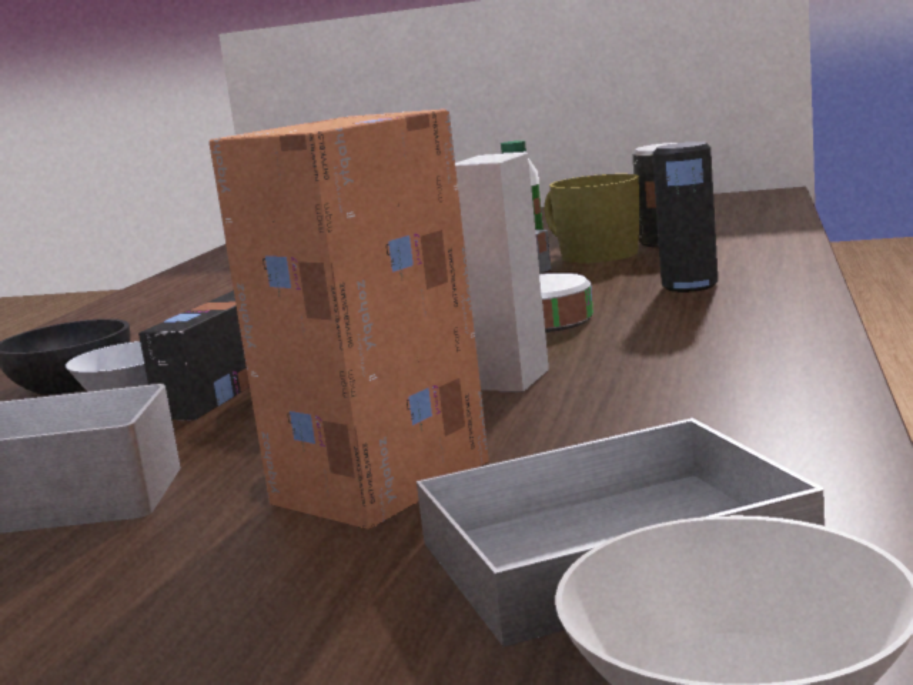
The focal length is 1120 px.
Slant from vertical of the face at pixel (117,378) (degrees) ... 28
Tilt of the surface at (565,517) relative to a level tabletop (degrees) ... 0
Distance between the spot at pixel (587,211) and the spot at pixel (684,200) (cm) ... 20
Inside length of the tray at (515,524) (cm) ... 15
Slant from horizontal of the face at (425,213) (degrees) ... 90
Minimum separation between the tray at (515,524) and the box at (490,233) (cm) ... 21
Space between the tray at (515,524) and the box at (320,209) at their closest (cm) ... 4
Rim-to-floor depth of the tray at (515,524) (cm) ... 3
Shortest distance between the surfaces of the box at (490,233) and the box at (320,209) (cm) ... 11
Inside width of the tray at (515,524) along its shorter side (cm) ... 11
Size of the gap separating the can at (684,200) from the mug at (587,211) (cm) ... 14
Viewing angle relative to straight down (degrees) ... 75
